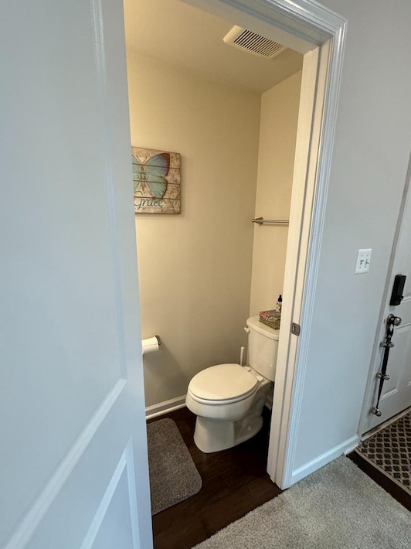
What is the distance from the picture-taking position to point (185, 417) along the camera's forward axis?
189cm

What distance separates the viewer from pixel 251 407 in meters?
1.59

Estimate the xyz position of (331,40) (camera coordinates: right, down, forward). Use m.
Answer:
(0.43, -0.79, 0.92)

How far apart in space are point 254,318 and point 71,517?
4.79ft

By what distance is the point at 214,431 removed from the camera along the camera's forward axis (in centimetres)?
155

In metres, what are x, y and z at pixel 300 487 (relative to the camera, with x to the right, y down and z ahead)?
(0.52, 1.16, 1.32)

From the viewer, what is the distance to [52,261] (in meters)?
0.40

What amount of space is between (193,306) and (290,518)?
51.8 inches

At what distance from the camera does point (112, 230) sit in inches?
23.4

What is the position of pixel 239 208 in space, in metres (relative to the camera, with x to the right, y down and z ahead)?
(0.26, -0.49, 1.99)

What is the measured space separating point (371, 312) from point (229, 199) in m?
1.18

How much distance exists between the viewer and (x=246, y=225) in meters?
2.04

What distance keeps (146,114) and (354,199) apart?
126cm

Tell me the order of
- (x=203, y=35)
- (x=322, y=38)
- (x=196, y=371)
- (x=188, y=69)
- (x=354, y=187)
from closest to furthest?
1. (x=322, y=38)
2. (x=354, y=187)
3. (x=203, y=35)
4. (x=188, y=69)
5. (x=196, y=371)

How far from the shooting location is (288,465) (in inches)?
50.7

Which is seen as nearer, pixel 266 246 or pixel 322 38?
pixel 322 38

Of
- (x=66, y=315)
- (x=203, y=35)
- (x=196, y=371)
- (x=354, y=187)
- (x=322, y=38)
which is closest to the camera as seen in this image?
(x=66, y=315)

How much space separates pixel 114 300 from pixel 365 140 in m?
1.16

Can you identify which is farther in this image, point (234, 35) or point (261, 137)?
point (261, 137)

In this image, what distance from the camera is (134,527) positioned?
0.73 m

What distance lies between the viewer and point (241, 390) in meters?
1.49

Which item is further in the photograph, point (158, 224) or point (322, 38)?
point (158, 224)

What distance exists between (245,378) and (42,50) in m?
1.64
